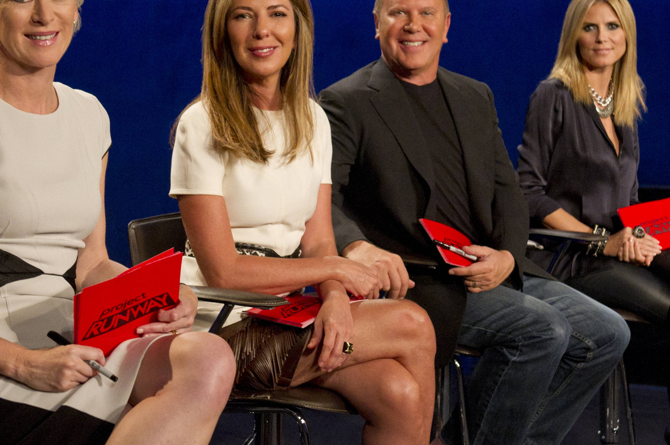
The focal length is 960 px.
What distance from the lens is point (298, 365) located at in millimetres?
1848

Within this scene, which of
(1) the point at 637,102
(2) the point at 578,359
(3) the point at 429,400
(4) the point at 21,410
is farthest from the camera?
(1) the point at 637,102

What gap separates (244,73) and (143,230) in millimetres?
410

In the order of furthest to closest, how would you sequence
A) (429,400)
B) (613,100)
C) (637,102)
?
(637,102) → (613,100) → (429,400)

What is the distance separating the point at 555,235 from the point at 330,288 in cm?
90

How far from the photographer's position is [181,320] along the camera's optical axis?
1.65m

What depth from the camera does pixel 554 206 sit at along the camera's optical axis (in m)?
2.82

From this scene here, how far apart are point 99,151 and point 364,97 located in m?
0.84

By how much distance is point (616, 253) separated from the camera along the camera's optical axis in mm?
2677

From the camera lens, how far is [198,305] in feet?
6.25

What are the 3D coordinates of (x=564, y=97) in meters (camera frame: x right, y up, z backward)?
(0.69, 0.38, -2.89)

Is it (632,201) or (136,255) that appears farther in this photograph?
(632,201)

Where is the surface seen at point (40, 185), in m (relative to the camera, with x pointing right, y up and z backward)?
(-0.52, 0.07, -1.68)

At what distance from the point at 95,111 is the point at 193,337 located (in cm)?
57

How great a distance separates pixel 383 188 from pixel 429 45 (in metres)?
0.42

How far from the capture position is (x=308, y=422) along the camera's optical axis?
12.1 feet

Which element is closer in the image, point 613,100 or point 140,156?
point 613,100

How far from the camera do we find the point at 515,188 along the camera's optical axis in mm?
2692

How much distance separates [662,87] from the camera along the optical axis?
13.7 ft

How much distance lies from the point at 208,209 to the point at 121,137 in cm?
248

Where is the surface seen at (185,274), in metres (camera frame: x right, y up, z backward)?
(-0.31, -0.11, -2.00)

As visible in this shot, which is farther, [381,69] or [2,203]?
[381,69]

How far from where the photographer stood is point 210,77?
2.05 meters
